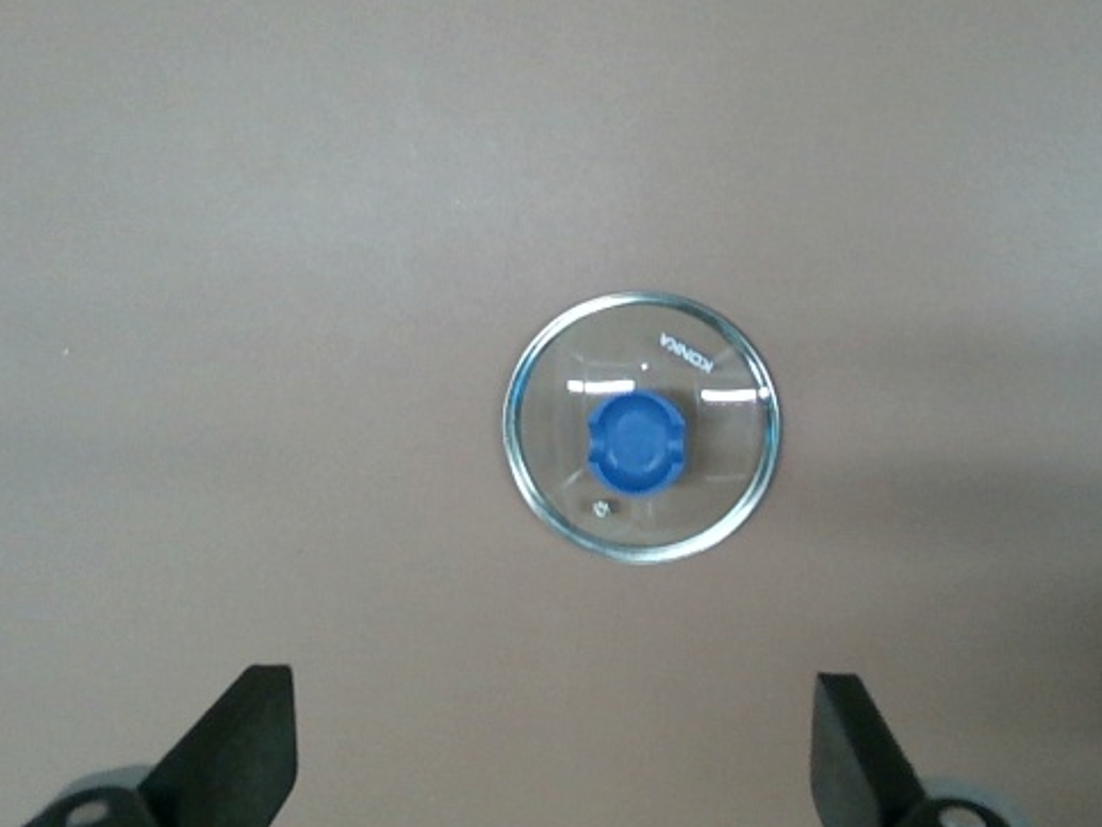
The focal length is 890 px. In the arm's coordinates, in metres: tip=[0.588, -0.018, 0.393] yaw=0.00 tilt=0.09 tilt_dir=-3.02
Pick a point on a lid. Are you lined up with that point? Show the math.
Lid: at (643, 427)
Spot straight below the gripper: (649, 439)
Offset right in the picture ≈ -0.003 m
Offset up in the picture ≈ 0.007 m
Picture right, in the arm's axes = (cos(yaw), sin(yaw)) = (cos(0.00), sin(0.00)) = (1.000, 0.000)
Picture up, in the arm's axes = (-sin(yaw), cos(yaw)) = (0.000, 1.000)
Move = offset right · picture right + offset up · picture up = -0.003 · (1.000, 0.000) + 0.007 · (0.000, 1.000) = (-0.003, 0.007) m
Target = tip + move = (0.588, -0.018) + (-0.003, 0.007) = (0.585, -0.011) m
Distance to move = √((-0.003)² + 0.007²) = 0.008 m
Lined up (within 0.02 m)? 0.008 < 0.02, so yes
